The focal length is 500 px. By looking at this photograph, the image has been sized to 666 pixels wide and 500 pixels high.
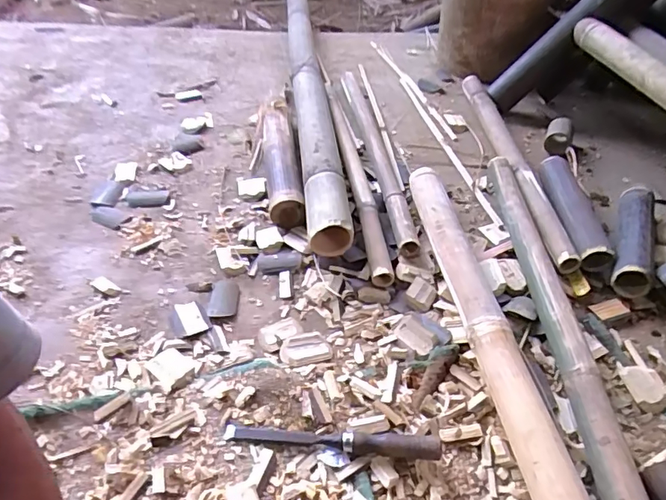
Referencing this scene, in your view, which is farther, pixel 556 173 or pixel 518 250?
pixel 556 173

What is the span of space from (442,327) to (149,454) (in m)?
0.395

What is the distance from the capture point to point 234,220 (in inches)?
33.47

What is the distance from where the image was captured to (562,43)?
1.042m

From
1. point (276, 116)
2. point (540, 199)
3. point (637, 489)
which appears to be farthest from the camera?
point (276, 116)

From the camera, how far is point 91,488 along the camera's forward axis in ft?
1.725

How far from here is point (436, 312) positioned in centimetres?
71.0

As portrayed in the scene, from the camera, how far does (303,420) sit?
0.583 meters

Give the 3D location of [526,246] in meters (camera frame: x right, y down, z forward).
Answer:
(0.299, -0.005, 0.754)

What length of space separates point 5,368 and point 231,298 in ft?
1.486

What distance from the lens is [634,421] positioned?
0.595m

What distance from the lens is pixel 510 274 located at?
2.478ft

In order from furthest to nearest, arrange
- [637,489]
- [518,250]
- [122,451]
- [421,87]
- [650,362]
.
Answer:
[421,87]
[518,250]
[650,362]
[122,451]
[637,489]

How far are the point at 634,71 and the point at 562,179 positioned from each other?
239 millimetres

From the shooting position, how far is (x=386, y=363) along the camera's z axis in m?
0.647

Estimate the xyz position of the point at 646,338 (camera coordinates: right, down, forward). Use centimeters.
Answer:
(44.5, 12.7, 68.7)

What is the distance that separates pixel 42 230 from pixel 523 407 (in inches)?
30.00

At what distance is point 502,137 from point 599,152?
211 mm

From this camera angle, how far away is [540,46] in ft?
3.490

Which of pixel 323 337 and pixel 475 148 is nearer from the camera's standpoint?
pixel 323 337

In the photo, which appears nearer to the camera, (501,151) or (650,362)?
(650,362)

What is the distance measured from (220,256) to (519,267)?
47.2cm

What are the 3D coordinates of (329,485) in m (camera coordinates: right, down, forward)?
(-0.004, 0.253, 0.531)
